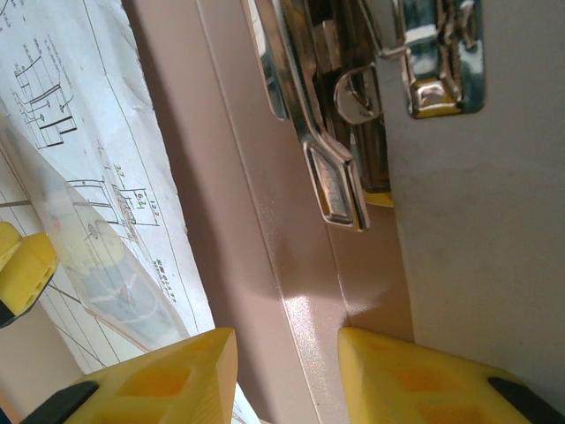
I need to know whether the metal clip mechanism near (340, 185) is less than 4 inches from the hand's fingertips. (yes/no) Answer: yes
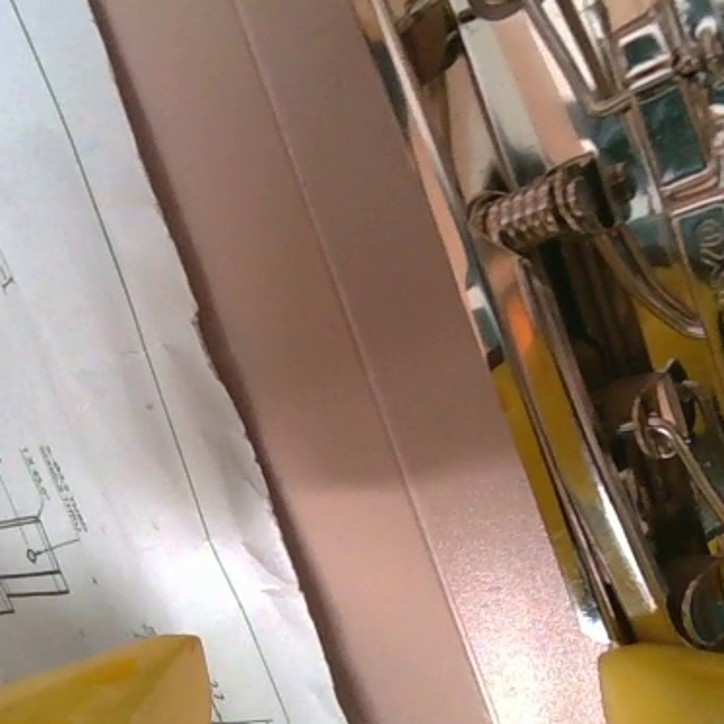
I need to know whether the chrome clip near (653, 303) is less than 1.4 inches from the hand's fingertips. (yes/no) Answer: no
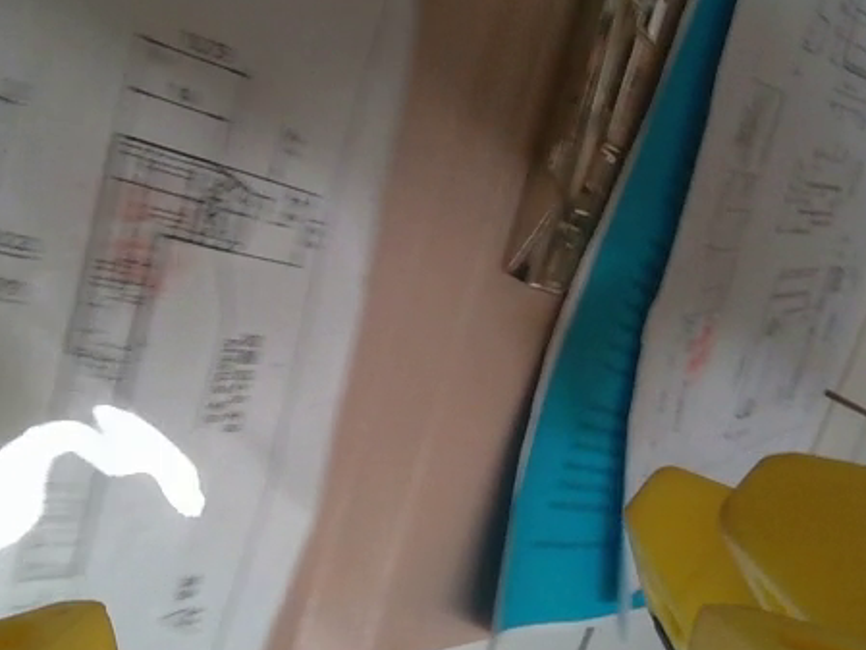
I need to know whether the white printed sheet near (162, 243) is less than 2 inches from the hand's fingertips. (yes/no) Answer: no
